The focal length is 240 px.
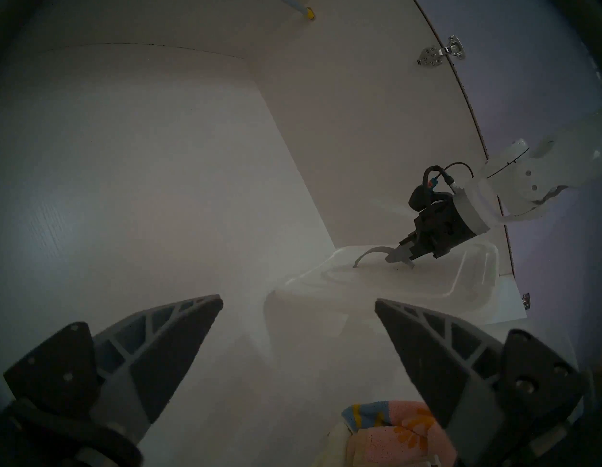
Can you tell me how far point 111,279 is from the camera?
0.317 metres

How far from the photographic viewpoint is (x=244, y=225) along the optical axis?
1.820ft

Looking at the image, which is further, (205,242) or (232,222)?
(232,222)

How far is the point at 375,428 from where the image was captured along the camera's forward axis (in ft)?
1.135

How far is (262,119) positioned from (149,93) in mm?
351

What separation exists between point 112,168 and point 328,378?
0.685 meters

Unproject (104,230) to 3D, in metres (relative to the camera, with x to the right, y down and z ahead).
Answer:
(-0.305, -0.005, 0.324)

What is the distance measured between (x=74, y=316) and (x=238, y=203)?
386 millimetres

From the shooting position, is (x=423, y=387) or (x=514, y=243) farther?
(x=514, y=243)

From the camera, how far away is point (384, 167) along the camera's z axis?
666mm

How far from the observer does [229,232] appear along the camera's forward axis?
1.688 feet

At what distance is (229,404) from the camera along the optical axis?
1.336 feet

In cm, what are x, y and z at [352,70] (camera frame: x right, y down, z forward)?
(14.0, -44.3, 59.3)

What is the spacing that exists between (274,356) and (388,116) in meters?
0.672

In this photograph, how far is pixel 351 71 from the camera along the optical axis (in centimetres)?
59.6

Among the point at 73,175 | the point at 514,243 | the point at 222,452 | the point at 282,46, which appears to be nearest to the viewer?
the point at 73,175

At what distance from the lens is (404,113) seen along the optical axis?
58.2 centimetres

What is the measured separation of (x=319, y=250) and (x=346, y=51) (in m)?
0.587

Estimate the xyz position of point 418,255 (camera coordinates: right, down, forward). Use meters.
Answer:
(0.194, 0.036, 0.377)

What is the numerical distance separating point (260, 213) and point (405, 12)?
62.8 centimetres

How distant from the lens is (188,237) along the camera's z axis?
437 millimetres

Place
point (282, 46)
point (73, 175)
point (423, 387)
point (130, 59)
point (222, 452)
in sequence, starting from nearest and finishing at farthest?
point (423, 387), point (73, 175), point (222, 452), point (130, 59), point (282, 46)

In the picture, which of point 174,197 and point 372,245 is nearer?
point 174,197
